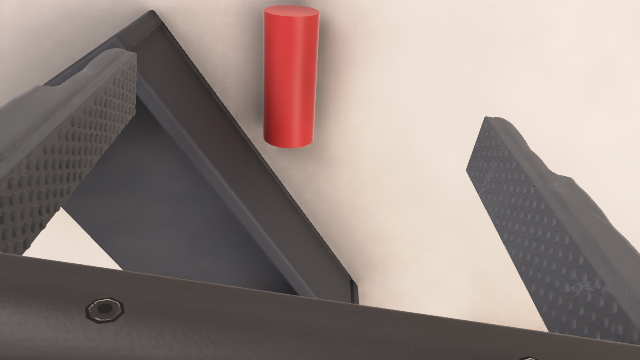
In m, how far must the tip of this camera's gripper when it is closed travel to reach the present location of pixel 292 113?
0.058

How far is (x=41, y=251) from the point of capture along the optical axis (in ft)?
1.101

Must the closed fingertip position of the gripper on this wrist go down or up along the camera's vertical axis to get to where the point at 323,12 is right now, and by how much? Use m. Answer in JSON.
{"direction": "up", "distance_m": 0.057}

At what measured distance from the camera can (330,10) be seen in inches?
10.46

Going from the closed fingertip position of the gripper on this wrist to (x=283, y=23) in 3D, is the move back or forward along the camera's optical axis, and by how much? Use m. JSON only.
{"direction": "forward", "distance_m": 0.037}

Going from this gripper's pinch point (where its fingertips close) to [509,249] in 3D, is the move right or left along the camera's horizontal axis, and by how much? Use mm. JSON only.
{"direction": "right", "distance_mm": 61}

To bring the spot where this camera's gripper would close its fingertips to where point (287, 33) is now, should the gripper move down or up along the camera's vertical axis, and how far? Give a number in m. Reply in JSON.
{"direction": "up", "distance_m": 0.041}

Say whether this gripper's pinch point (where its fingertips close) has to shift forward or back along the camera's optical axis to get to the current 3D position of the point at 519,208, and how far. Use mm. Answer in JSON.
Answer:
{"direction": "back", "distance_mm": 41}

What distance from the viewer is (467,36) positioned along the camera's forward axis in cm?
27.1

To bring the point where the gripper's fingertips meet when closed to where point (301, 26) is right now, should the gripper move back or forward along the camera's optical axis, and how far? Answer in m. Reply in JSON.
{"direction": "forward", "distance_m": 0.038}

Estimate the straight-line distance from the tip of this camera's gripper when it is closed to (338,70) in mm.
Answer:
80

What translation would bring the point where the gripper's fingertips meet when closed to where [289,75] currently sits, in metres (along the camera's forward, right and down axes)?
(0.048, -0.011, -0.024)

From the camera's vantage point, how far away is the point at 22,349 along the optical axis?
63mm

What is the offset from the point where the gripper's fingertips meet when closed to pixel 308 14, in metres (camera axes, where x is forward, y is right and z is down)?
(0.041, -0.002, -0.050)

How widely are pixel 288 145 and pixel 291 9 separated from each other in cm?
6.4

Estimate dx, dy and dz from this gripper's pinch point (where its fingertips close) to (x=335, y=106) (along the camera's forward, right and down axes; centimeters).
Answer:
(8.2, 1.2, -1.4)

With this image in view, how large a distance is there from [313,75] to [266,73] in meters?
0.022

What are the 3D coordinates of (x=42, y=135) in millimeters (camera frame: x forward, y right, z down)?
(130, -66, -11)

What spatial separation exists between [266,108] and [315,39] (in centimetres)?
4.1

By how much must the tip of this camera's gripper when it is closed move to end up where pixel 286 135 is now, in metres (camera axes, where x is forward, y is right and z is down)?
(0.062, -0.013, 0.003)
